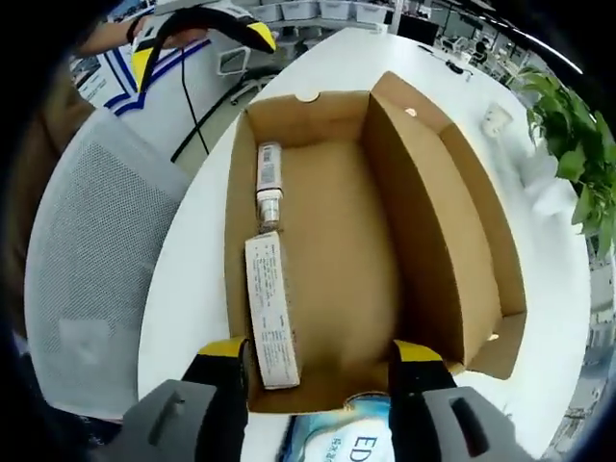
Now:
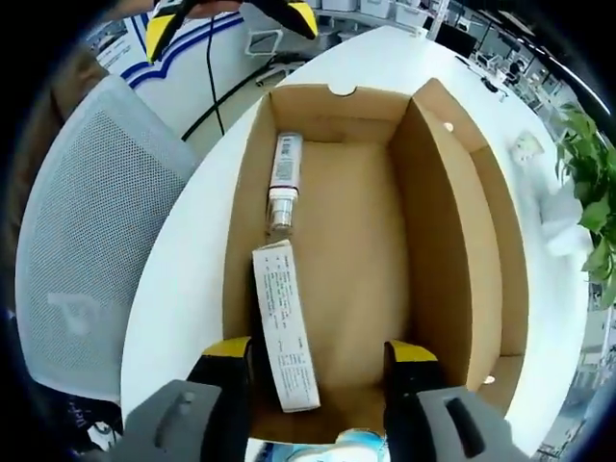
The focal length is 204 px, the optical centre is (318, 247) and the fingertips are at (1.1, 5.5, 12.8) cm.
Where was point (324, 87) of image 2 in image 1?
[292, 96]
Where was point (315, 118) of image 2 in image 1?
[288, 126]
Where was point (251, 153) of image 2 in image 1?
[236, 165]
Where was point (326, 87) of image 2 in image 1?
[294, 96]
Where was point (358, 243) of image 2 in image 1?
[342, 232]
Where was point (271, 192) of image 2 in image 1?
[259, 195]
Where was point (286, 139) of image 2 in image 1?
[266, 148]
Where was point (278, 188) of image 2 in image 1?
[264, 190]
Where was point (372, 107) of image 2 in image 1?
[338, 107]
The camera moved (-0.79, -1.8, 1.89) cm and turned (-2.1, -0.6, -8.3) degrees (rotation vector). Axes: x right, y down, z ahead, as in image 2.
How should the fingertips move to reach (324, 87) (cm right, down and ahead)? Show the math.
In image 1: (292, 96)
Lens distortion: too large to triangulate
Depth by eye ≈ 15.5 cm
Right of the camera ≈ 0.6 cm
Down from the camera ≈ -15.9 cm
From the fingertips = (right, down, depth) − fingertips = (0.6, -15.9, 15.5) − (1.1, 5.5, 12.8) = (-0.5, -21.4, 2.7) cm
Would the fingertips close on that exact spot? no
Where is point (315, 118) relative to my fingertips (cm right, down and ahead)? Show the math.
In image 1: (288, 126)
Lens distortion: too large to triangulate
Depth by eye ≈ 19.4 cm
Right of the camera ≈ -0.4 cm
Down from the camera ≈ -14.4 cm
From the fingertips = (right, down, depth) − fingertips = (-0.4, -14.4, 19.4) − (1.1, 5.5, 12.8) = (-1.5, -19.9, 6.6) cm
Would the fingertips close on that exact spot? no
